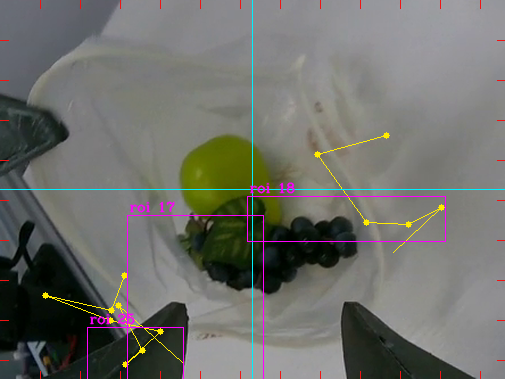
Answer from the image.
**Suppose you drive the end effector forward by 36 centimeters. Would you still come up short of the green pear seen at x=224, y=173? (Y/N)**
N

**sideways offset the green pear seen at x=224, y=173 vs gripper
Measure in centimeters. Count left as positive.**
3.5

